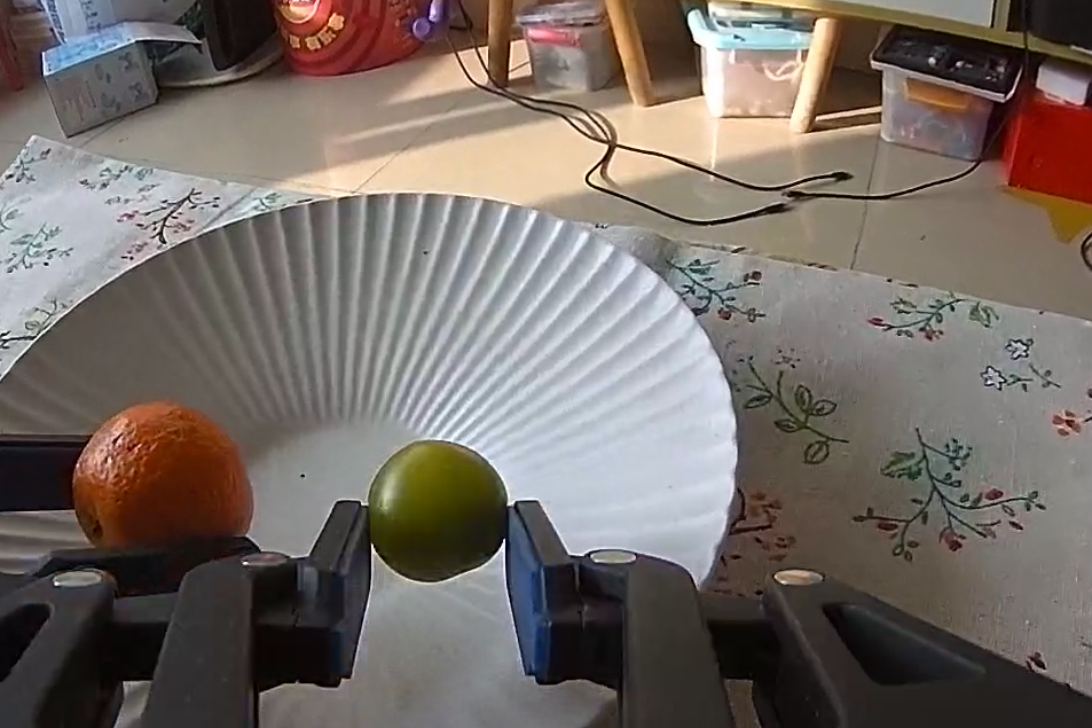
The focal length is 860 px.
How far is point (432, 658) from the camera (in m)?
0.177
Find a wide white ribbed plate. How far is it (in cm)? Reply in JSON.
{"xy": [442, 300], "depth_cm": 26.1}
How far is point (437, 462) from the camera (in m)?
0.149
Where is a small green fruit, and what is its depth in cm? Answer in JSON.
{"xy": [435, 511], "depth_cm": 14.5}
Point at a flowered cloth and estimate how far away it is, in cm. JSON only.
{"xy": [1015, 462], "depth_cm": 20.2}
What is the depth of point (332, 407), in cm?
25.7
